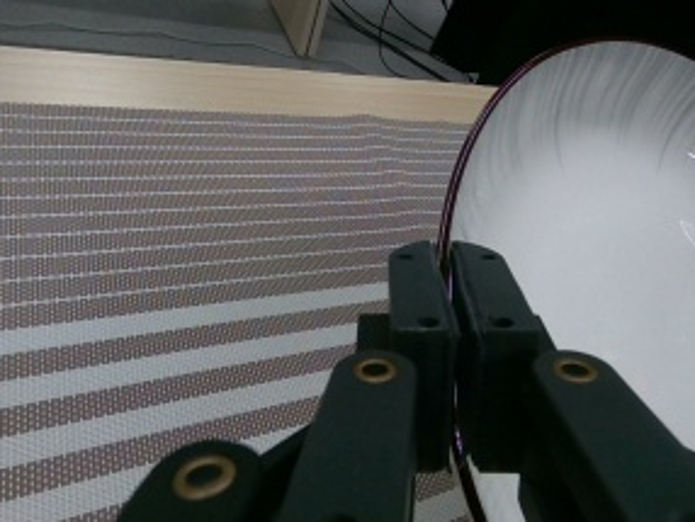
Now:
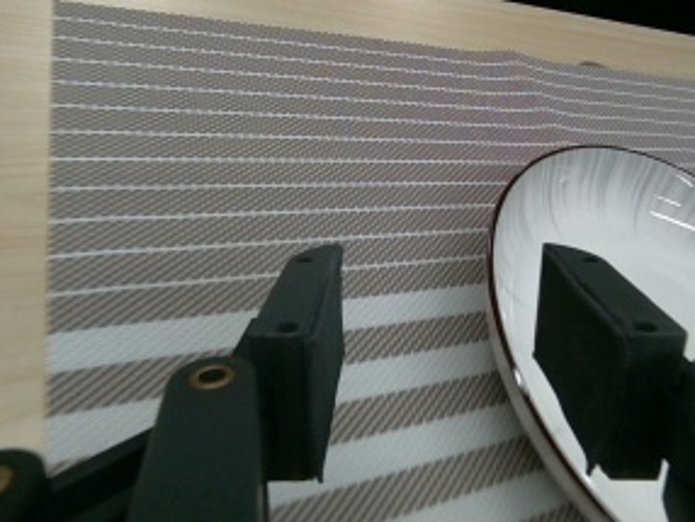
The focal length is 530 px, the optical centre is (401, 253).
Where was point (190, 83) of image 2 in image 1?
[87, 163]
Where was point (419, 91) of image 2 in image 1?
[278, 153]
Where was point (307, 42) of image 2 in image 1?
[187, 123]
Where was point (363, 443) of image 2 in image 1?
[200, 407]
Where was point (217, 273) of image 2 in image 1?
[99, 298]
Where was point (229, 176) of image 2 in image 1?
[114, 229]
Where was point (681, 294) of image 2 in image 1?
hidden
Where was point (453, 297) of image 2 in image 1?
[285, 306]
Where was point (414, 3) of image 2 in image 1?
[284, 83]
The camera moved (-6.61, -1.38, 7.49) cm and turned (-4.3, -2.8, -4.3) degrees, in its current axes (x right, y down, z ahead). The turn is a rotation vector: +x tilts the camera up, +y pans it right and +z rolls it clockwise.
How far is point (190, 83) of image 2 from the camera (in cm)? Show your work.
Match in image 1: (87, 163)
Lens distortion: small
Without the rotation = (87, 163) rotated by (4.3, 2.8, 4.3) degrees = (125, 102)
Parallax in x = 125 - 190 = -65 px
Pixels from centre = 125 - 401 = -276 px
Depth = (focal length * move right - pixels from centre * move ahead) / parallax = (530 * (-6.61) - (-276) * 7.49) / (-65) = (-3503.3 - (-2067.24)) / (-65) = -1436.06 / (-65) = 22.1 cm
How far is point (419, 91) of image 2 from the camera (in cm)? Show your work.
Match in image 1: (278, 153)
Lens distortion: small
Without the rotation = (278, 153) rotated by (4.3, 2.8, 4.3) degrees = (312, 104)
Parallax in x = 312 - 419 = -107 px
Pixels from centre = 312 - 401 = -89 px
Depth = (focal length * move right - pixels from centre * move ahead) / parallax = (530 * (-6.61) - (-89) * 7.49) / (-107) = (-3503.3 - (-666.61)) / (-107) = -2836.69 / (-107) = 26.5 cm
